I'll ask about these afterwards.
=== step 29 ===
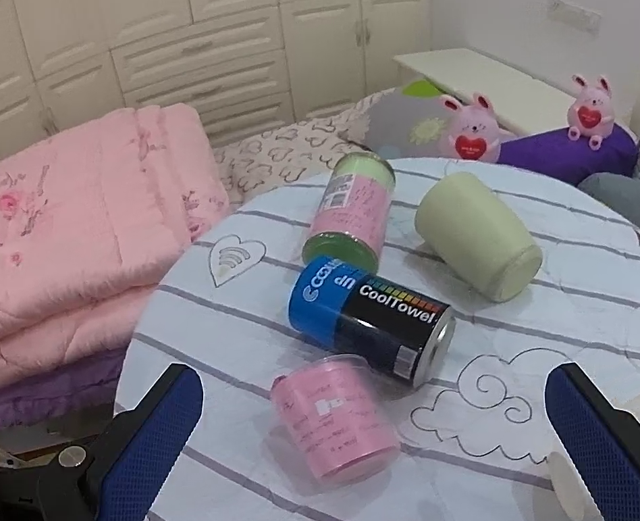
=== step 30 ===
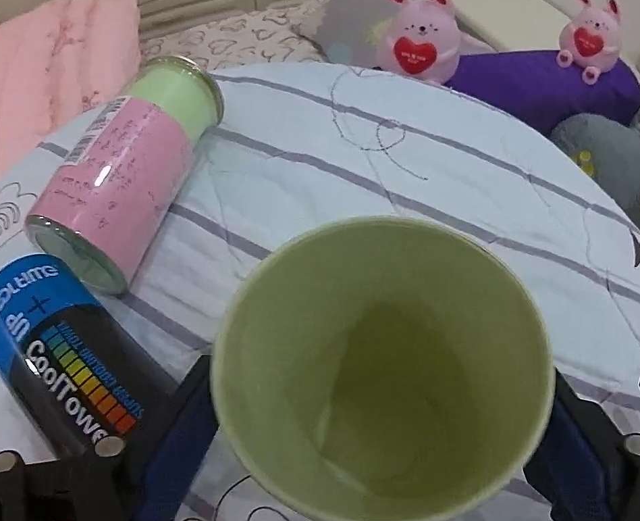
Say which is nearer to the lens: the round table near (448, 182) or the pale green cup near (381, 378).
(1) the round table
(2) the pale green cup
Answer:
(2) the pale green cup
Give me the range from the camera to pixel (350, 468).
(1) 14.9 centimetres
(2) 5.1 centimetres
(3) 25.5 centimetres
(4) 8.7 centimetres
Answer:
(1) 14.9 centimetres
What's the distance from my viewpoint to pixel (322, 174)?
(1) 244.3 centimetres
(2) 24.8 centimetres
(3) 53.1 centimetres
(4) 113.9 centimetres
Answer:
(2) 24.8 centimetres
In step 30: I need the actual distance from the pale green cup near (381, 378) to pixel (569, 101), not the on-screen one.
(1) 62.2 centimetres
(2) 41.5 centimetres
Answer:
(1) 62.2 centimetres
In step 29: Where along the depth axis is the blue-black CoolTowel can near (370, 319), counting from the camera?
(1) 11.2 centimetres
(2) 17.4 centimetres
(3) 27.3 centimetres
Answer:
(3) 27.3 centimetres
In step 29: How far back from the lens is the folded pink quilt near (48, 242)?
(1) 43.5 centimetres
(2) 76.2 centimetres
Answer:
(2) 76.2 centimetres
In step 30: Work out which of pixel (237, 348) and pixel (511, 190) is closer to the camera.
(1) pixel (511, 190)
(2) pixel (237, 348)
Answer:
(2) pixel (237, 348)
